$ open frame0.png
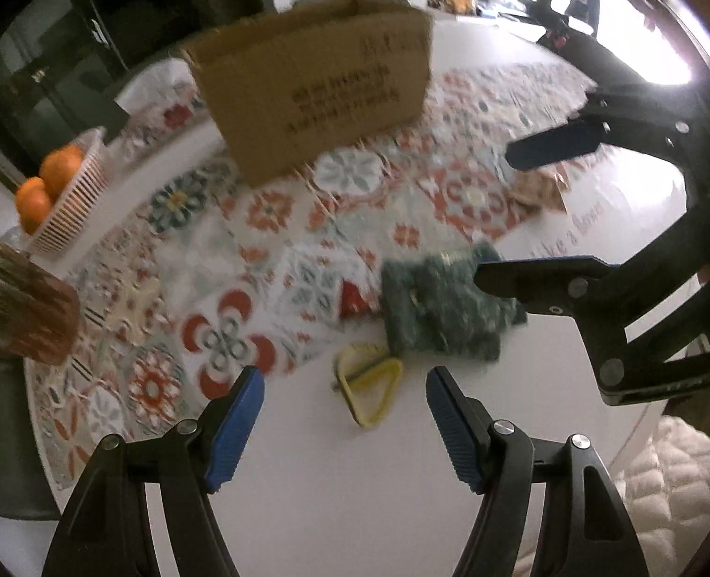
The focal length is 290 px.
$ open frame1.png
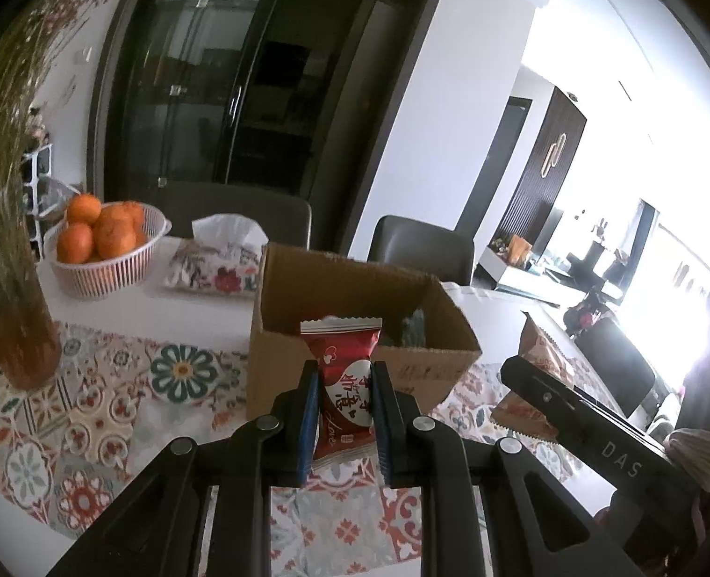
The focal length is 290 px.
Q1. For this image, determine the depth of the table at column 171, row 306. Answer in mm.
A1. 378 millimeters

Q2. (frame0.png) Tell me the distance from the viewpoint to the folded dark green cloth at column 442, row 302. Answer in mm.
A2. 184 millimeters

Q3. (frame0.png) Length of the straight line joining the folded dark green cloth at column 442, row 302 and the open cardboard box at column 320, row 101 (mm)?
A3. 206 millimeters

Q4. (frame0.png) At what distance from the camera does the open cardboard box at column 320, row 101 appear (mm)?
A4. 223 millimeters

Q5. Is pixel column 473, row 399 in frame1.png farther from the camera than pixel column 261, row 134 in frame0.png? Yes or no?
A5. yes

